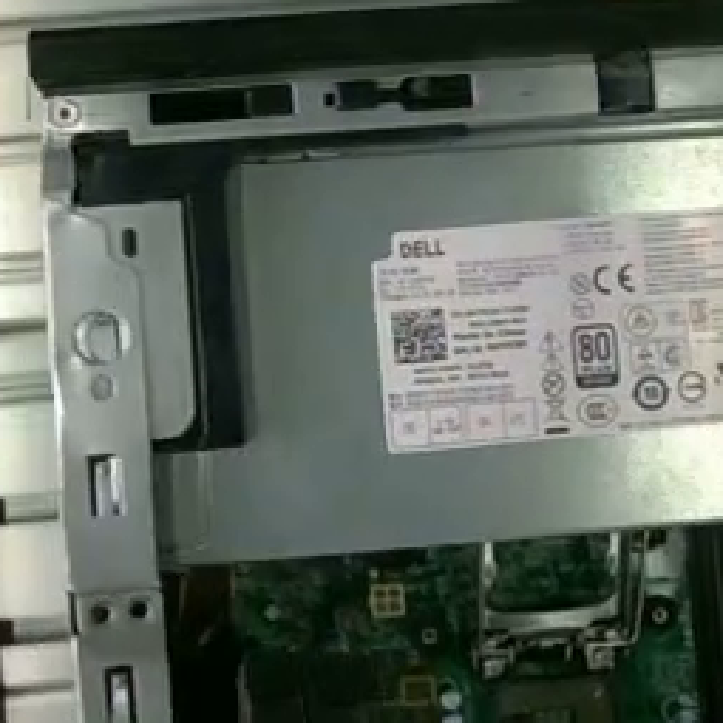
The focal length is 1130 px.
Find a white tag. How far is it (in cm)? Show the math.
Position in the image: (534, 330)
Edge pixels: (562, 221), (583, 435)
Apparent size = sqrt((583 - 562)^2 + (435 - 221)^2) = 215 px
Real size ≈ 4.2 cm
Distance = focal length * real size / apparent size = 1130 * 4.2 / 215 = 22.1 cm
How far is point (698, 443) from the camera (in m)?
0.218
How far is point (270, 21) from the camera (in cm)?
20.8
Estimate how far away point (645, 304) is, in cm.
21.9
